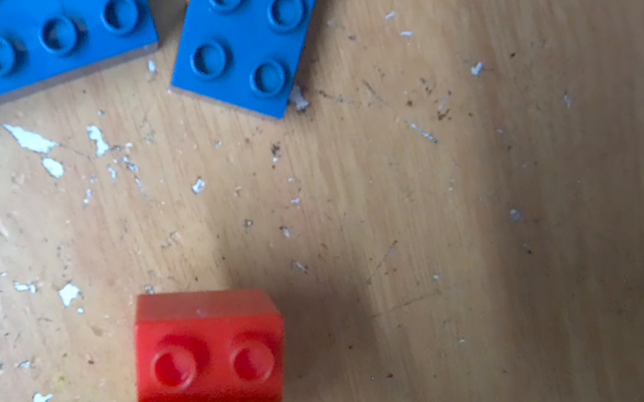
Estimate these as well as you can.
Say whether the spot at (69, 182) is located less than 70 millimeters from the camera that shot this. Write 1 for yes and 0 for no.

0

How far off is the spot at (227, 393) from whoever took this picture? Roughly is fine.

94 millimeters

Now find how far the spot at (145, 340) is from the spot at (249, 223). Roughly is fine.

71 millimeters

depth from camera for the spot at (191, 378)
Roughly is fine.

90 millimeters

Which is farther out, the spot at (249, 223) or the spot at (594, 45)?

The spot at (594, 45)

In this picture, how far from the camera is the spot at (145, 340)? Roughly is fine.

90 millimeters

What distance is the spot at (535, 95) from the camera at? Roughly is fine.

185 millimeters

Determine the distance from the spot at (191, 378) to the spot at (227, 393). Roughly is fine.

8 millimeters

